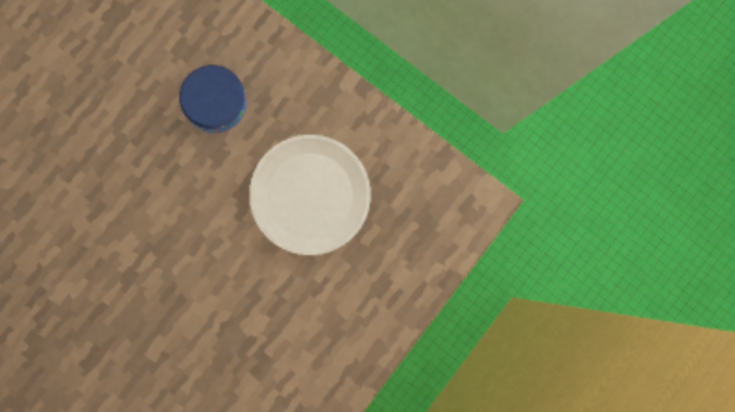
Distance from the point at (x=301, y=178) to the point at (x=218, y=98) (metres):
0.15 m
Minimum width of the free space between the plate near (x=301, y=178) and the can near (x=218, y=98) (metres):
0.06 m
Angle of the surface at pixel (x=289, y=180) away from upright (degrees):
90°
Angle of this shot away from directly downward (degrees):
7°
